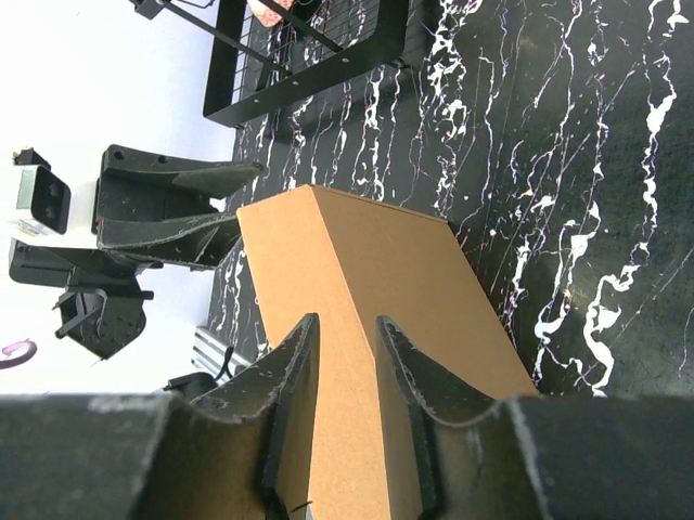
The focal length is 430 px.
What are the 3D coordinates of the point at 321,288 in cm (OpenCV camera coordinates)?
(-2.0, 1.6, 28.3)

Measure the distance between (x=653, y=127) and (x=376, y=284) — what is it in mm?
239

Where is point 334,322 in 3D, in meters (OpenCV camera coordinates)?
(-0.011, 0.036, 0.270)

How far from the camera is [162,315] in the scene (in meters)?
0.835

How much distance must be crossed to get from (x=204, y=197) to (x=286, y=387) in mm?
307

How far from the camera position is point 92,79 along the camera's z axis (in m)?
0.698

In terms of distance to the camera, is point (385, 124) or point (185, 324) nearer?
point (385, 124)

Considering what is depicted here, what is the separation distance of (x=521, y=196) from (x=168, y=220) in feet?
1.013

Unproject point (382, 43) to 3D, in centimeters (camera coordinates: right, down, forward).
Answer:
(3.5, -24.7, 47.2)

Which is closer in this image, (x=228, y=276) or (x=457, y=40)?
(x=457, y=40)

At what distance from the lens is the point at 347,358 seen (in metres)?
0.259

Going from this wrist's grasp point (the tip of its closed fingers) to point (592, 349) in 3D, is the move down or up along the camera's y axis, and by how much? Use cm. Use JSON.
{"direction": "down", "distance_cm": 4.8}

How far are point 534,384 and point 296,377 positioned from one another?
0.334 metres

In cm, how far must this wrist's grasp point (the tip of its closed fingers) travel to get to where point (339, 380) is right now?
11.5

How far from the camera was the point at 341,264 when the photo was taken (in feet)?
0.949

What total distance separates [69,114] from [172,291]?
35.3cm

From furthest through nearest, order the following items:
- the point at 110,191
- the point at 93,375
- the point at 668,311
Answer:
the point at 93,375 → the point at 110,191 → the point at 668,311

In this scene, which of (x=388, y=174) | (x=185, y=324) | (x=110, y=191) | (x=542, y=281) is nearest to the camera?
(x=110, y=191)

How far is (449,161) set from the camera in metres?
0.451

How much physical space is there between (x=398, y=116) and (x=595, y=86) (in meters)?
0.222

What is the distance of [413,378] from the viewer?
86mm

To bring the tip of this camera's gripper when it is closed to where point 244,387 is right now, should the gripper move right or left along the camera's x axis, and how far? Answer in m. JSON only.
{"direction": "left", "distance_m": 0.019}

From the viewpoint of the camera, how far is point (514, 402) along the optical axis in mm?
34

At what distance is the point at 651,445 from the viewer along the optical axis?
3.1 cm

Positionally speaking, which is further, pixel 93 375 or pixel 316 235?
pixel 93 375

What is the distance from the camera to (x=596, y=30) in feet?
1.147

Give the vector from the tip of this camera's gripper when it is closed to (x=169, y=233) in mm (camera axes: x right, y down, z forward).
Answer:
(-137, -43, 174)
